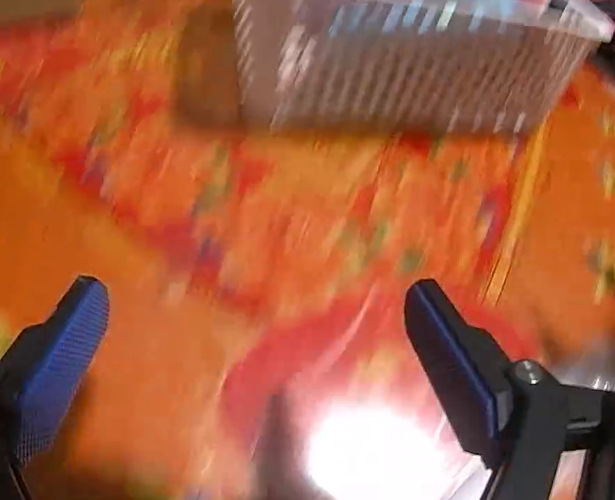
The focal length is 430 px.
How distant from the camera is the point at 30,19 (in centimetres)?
33.5

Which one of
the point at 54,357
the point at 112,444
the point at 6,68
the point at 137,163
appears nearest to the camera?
the point at 54,357

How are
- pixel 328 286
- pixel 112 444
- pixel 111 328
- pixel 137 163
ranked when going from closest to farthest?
1. pixel 112 444
2. pixel 111 328
3. pixel 328 286
4. pixel 137 163

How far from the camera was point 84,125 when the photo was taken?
0.915 feet

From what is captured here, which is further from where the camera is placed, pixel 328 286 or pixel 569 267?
pixel 569 267

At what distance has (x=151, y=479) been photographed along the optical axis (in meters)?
0.169

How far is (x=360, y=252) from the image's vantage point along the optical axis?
258 millimetres

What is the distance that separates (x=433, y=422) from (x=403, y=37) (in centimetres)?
21.9

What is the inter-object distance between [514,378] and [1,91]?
0.402m

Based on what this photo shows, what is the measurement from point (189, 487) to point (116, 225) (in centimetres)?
15.6

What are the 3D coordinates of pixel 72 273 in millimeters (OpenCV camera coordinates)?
(-130, 18, 216)

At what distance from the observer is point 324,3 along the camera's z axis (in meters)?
0.206

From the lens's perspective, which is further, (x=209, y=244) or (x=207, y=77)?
(x=207, y=77)

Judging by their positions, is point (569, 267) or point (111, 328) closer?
point (111, 328)

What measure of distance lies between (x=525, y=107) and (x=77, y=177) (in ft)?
1.132

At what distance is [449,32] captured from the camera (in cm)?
23.1

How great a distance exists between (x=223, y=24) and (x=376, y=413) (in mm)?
377

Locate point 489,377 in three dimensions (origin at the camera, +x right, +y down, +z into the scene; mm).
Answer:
(37, 27, 80)

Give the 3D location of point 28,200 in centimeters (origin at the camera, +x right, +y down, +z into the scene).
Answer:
(-18.0, -2.5, 23.5)

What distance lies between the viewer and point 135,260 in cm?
22.9

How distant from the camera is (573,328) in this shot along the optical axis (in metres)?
0.245

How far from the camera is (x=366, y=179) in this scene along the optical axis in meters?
0.291

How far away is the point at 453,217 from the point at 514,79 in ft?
0.378
